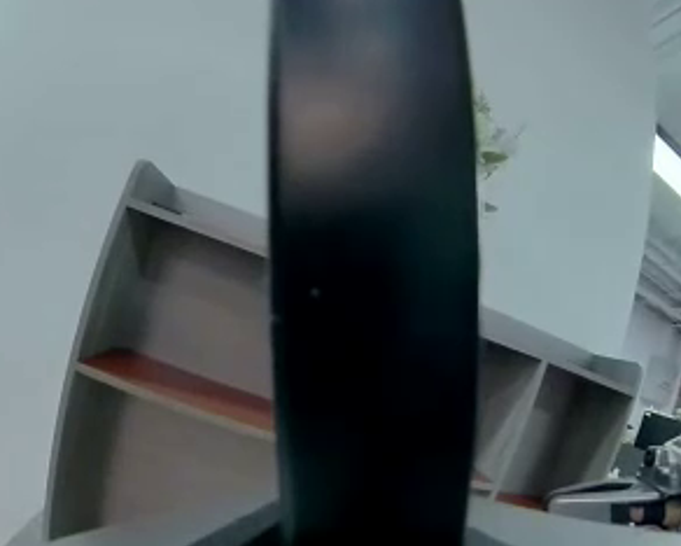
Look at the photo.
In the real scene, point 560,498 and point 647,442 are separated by 262.3 cm, point to point.
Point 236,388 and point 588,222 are 77.1 cm apart.
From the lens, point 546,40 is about 68.0 cm away.
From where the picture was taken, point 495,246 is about 61.7 cm away.
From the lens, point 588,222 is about 66.5 cm away.
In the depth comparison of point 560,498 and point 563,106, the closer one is point 560,498.
